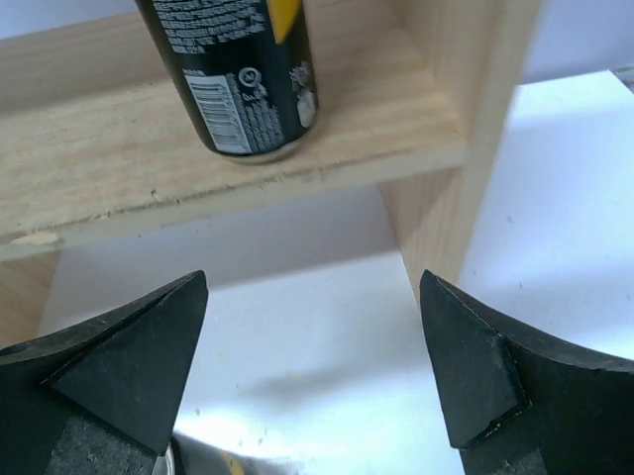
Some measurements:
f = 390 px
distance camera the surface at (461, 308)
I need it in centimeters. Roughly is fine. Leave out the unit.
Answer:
10
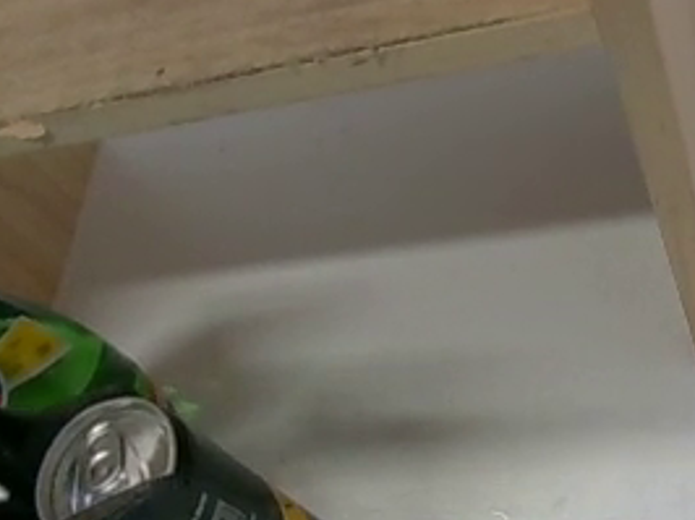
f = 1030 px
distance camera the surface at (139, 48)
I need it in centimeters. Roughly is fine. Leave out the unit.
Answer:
35
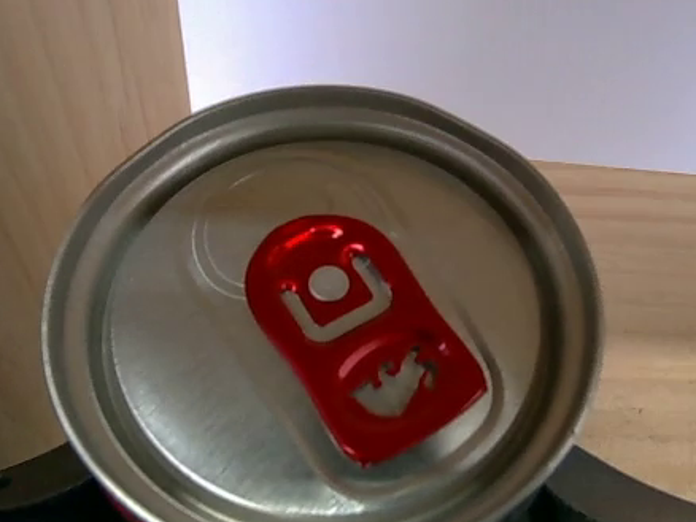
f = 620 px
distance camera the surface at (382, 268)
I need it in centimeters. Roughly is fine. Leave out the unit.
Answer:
8
